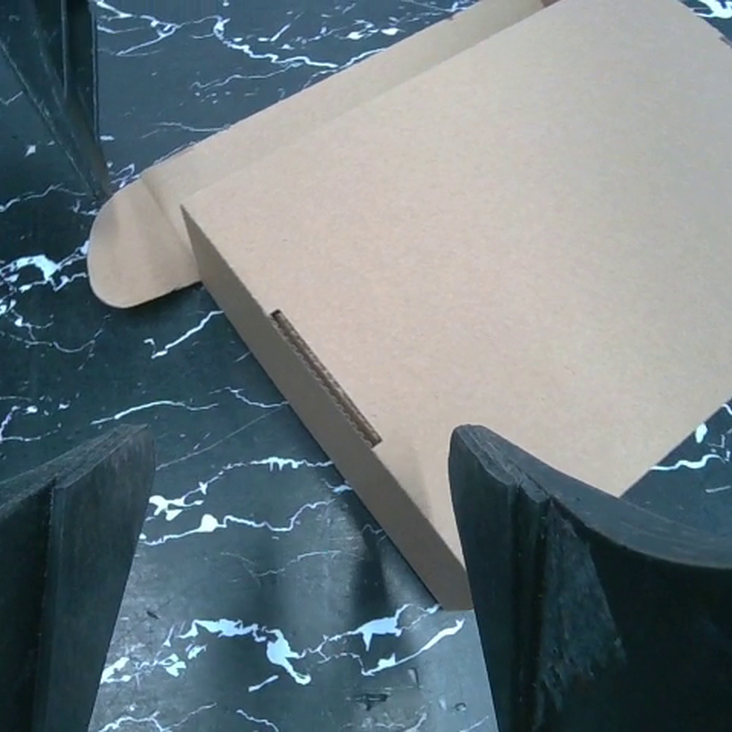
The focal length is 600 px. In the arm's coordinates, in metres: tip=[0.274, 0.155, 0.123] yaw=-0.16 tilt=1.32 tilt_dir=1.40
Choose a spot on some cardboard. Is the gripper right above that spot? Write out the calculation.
Cardboard: pixel (546, 244)
Going straight down, the gripper lands at: (292, 524)
Offset right in the picture ≈ 0.095 m
Offset up in the picture ≈ 0.092 m
Picture right, in the arm's axes = (cos(yaw), sin(yaw)) = (cos(-0.16), sin(-0.16)) = (0.987, -0.159)
Picture up, in the arm's axes = (-sin(yaw), cos(yaw)) = (0.159, 0.987)
Move = offset right · picture right + offset up · picture up = 0.095 · (0.987, -0.159) + 0.092 · (0.159, 0.987) = (0.108, 0.076) m
New position = tip + move = (0.274, 0.155) + (0.108, 0.076) = (0.382, 0.231) m
Distance to move = √(0.108² + 0.076²) = 0.132 m
Lined up (within 0.02 m)? 0.132 ≥ 0.02, so no
